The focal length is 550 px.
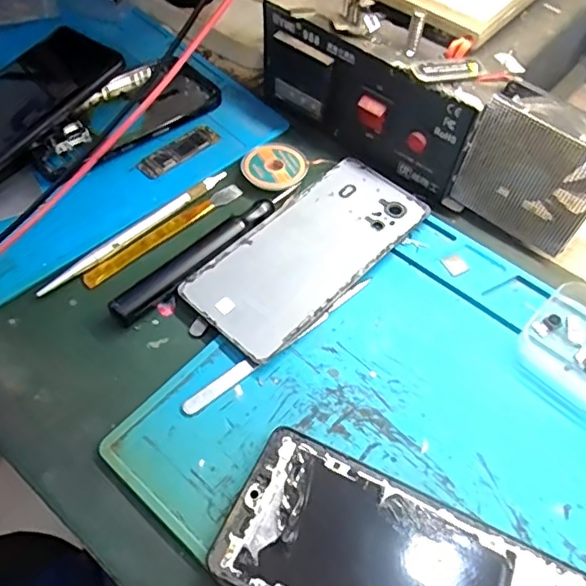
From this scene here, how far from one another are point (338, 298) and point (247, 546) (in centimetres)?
14.5

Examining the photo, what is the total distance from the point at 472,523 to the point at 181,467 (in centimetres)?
14.2

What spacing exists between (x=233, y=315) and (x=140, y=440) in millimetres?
85

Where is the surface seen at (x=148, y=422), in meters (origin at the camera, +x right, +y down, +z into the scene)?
(-0.075, 0.067, 0.285)

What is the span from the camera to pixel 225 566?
24.2cm

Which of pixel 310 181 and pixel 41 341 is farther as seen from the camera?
pixel 310 181

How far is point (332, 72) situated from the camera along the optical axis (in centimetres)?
35.1

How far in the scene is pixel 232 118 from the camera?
41.4 cm

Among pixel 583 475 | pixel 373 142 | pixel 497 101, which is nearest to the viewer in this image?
pixel 583 475

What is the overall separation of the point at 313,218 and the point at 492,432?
16.9 centimetres

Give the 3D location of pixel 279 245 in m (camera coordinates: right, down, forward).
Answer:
(-0.008, -0.030, 0.345)

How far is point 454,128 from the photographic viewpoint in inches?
12.80

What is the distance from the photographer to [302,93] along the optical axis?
0.378 m

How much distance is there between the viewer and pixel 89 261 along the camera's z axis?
338mm

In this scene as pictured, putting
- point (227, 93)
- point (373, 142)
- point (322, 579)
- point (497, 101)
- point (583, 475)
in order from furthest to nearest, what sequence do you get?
point (227, 93) → point (373, 142) → point (497, 101) → point (583, 475) → point (322, 579)

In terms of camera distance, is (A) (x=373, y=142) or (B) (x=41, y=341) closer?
(B) (x=41, y=341)

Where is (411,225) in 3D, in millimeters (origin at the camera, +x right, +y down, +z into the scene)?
(77, -44, 359)

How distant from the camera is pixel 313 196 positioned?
37.0cm

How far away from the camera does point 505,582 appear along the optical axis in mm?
243

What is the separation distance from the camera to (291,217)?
0.359 metres

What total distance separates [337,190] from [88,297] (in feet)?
0.571

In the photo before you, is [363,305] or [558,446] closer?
[558,446]

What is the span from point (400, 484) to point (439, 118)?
0.208m
